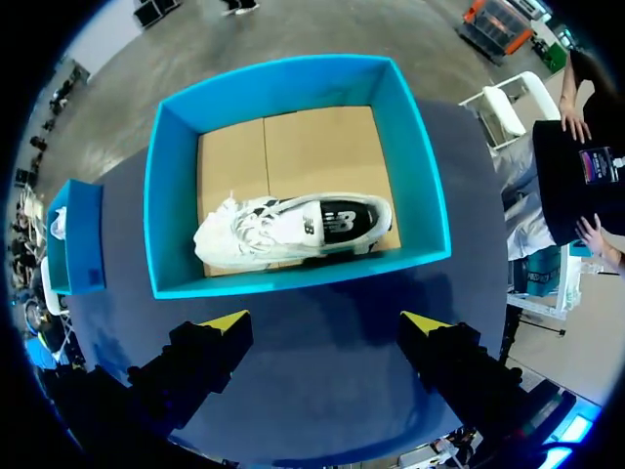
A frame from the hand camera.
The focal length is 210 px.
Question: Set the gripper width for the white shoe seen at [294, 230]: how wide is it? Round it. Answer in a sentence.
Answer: A gripper closing on the white shoe seen at [294, 230] needs an opening of about 7 cm.

